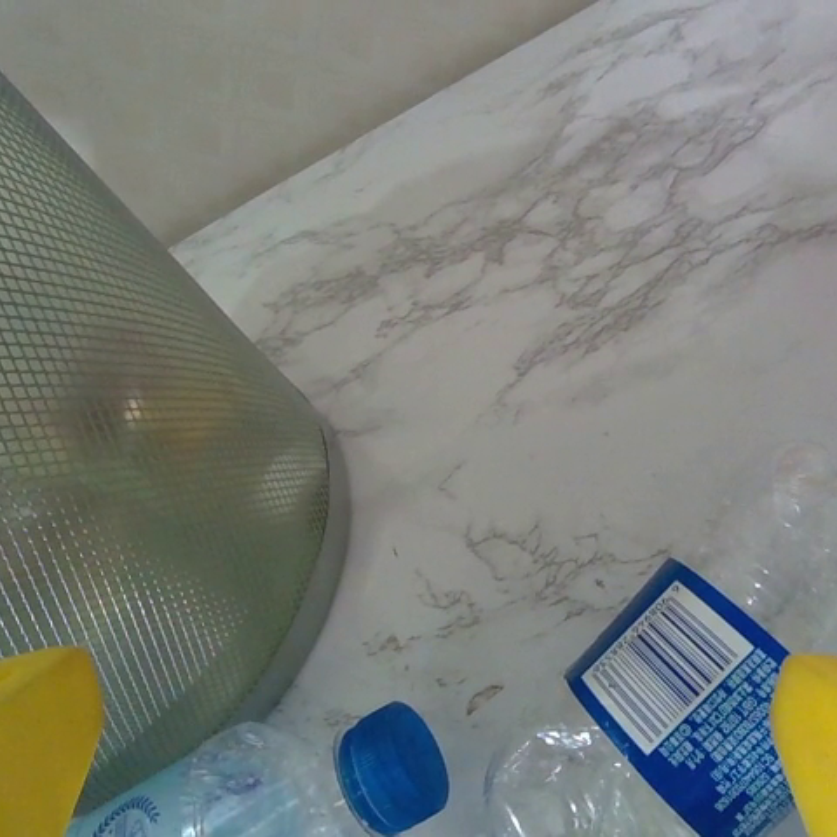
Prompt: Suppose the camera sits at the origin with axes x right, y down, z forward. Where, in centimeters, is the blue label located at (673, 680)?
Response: 5.3, 5.7, 15.1

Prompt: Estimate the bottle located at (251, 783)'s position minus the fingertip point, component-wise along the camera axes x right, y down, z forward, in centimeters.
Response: -5.2, 6.7, 10.3

